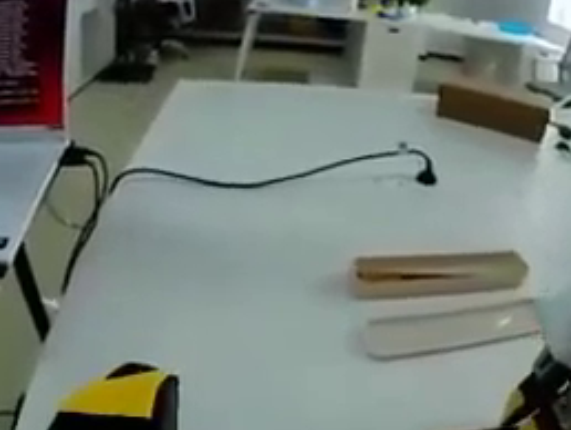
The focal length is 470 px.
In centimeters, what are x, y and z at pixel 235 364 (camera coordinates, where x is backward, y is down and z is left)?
(-45.3, 14.9, 5.4)

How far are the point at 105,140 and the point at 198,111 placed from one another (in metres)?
2.133

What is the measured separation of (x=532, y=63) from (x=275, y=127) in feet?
9.640

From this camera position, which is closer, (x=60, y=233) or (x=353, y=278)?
(x=353, y=278)

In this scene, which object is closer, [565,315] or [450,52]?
[565,315]

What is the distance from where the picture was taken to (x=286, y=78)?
406.8cm

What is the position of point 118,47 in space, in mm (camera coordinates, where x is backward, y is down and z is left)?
(-4418, -1636, 1799)

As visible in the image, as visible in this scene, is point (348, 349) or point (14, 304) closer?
point (348, 349)

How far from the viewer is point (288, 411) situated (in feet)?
1.339

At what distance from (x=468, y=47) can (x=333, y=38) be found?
1.905 metres

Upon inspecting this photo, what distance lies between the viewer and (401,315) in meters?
0.522

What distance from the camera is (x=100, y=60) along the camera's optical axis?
4166mm

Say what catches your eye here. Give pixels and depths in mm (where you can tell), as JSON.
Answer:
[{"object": "long white table", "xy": [253, 291], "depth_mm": 552}, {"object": "black cable", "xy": [251, 182]}]

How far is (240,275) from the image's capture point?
575mm

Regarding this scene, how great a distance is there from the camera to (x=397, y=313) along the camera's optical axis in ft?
1.722

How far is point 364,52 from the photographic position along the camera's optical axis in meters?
3.129

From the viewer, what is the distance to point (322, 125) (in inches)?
41.18

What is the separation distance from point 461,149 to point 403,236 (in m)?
0.418
